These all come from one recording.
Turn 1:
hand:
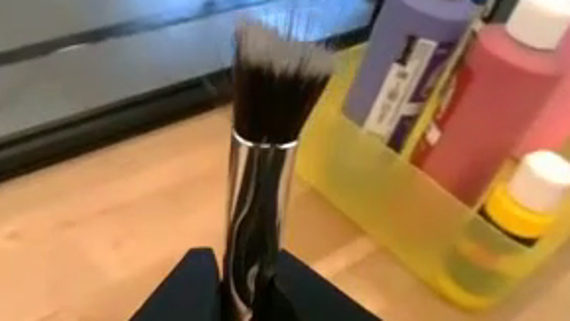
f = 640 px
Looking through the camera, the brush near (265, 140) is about 8.0 centimeters away.
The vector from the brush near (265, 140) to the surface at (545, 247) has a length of 41.9 centimeters.
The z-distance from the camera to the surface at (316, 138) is 41.9 centimeters.
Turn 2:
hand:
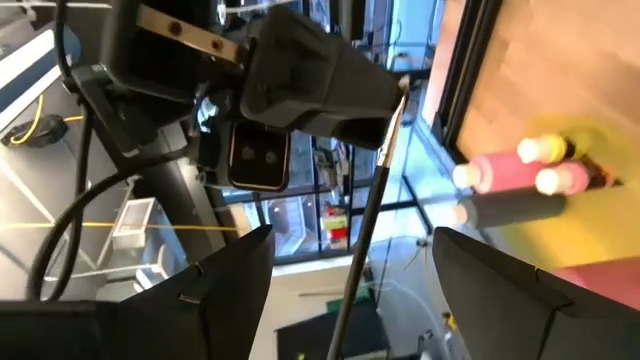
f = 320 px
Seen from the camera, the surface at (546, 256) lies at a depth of 49.1 centimeters.
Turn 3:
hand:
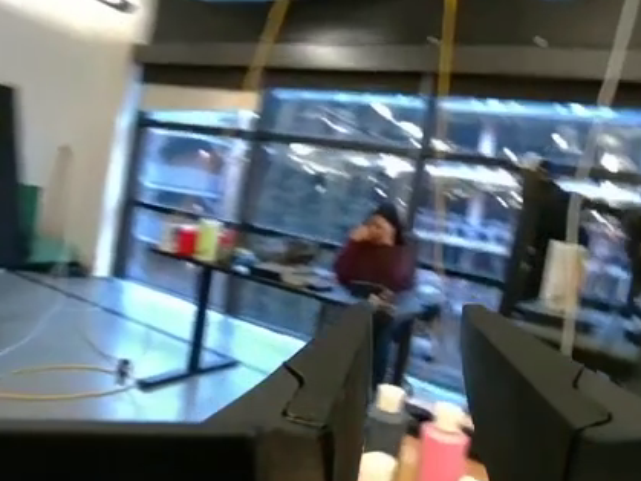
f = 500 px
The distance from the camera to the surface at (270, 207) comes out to 436.4 centimeters.
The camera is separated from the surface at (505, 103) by 342.9 centimeters.
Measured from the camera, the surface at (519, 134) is 338.4 centimeters away.
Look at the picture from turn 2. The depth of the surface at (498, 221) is 43.1 centimeters.
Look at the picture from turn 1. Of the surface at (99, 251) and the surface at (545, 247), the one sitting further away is the surface at (545, 247).
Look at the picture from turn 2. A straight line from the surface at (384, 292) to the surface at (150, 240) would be 318.8 centimeters long.
